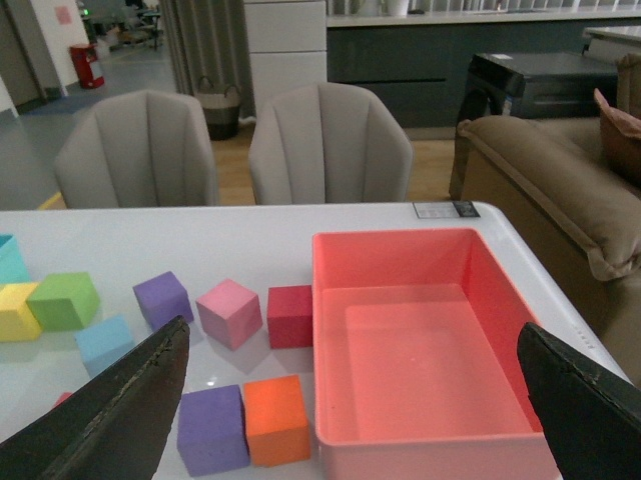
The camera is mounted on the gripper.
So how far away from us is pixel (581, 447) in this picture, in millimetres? about 79 millimetres
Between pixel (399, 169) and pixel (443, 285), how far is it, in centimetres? about 49.8 centimetres
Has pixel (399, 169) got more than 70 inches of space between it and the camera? no
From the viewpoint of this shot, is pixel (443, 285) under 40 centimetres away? no
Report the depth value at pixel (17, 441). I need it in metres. about 0.061 metres
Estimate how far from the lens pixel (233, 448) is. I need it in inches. about 15.3 inches
